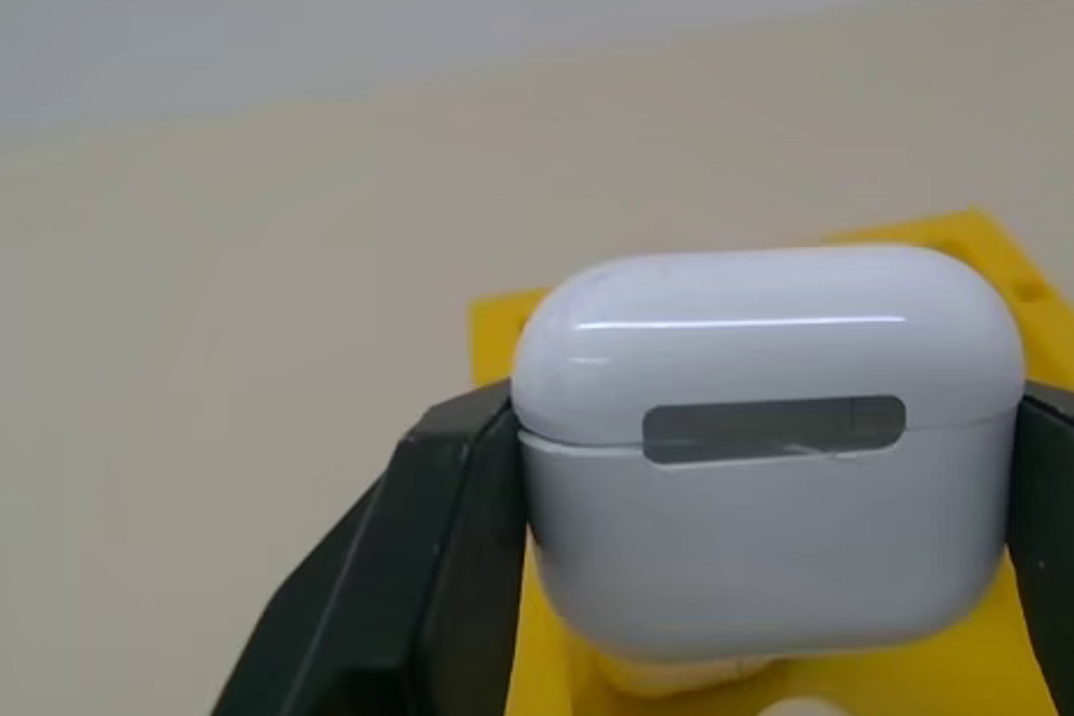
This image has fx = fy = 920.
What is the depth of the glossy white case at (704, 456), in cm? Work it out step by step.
True span ≈ 4.7 cm
Edge pixels: (526, 467), (1011, 438)
Span in the image = √((1011 − 526)² + (467 − 438)²) = 486 px
Distance = focal length × true span / span in the image = 920 × 4.7 / 486 = 8.9 cm
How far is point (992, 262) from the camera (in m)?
0.187
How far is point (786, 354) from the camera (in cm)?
8.4
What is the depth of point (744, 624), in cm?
9.2
